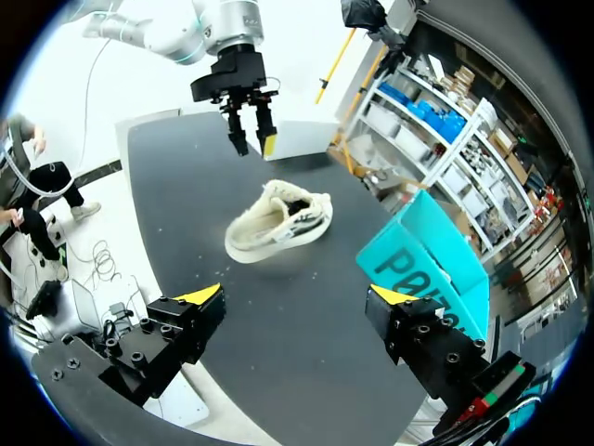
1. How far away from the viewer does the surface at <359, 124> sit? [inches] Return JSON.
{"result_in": 92.7}
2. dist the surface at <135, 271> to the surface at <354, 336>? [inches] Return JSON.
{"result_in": 42.8}
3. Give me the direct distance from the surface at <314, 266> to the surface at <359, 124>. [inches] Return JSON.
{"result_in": 99.6}
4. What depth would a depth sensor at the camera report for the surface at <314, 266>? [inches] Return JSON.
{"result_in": 15.7}
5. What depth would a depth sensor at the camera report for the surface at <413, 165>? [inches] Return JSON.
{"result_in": 81.2}
